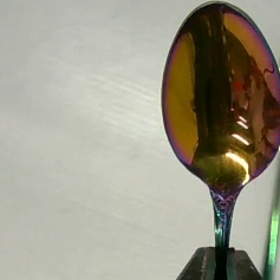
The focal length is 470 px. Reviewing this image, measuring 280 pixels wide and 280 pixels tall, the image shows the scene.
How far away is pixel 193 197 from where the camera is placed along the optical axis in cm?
32.1

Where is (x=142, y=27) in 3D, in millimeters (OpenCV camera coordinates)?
(3, -82, 358)

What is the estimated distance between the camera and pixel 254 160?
0.13m

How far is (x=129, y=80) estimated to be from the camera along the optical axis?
0.35 meters

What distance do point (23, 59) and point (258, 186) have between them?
0.20 m

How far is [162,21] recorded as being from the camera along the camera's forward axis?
0.36 metres

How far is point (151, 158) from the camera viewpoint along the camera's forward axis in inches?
13.14

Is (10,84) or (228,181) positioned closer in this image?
(228,181)

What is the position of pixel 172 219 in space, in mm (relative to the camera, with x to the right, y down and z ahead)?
(23, 55, 321)

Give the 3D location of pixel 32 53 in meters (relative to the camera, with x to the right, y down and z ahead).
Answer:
(-0.077, -0.063, 0.371)

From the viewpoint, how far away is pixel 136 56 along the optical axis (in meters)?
0.35

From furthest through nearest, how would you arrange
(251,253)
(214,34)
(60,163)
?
(60,163), (251,253), (214,34)

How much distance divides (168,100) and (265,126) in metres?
0.03

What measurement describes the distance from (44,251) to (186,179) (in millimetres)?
111

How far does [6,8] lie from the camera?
385 millimetres

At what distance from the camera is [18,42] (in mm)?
376

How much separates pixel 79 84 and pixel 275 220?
17.2 cm

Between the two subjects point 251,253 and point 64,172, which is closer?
point 251,253

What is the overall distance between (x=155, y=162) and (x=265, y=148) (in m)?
0.20

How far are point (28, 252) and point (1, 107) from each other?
0.11 metres

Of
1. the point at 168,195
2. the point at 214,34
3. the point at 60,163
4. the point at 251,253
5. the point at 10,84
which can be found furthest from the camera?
the point at 10,84

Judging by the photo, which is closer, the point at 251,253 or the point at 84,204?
the point at 251,253

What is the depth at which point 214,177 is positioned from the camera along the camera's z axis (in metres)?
0.13
